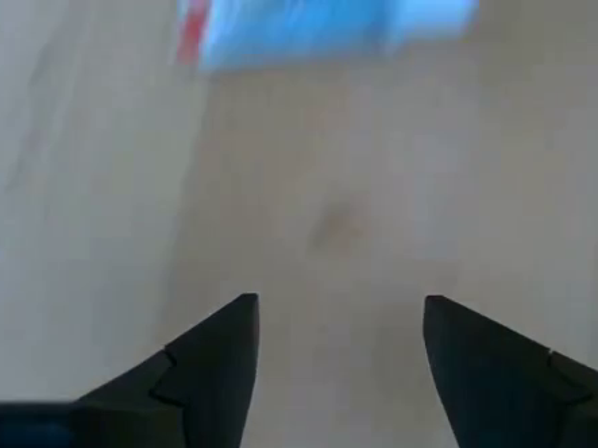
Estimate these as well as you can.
I need to line up with the tube at column 320, row 29. How far sideways?
From here, 5 mm left.

What's the distance to the tube at column 320, row 29 from the camera position?
I'd estimate 160 mm.

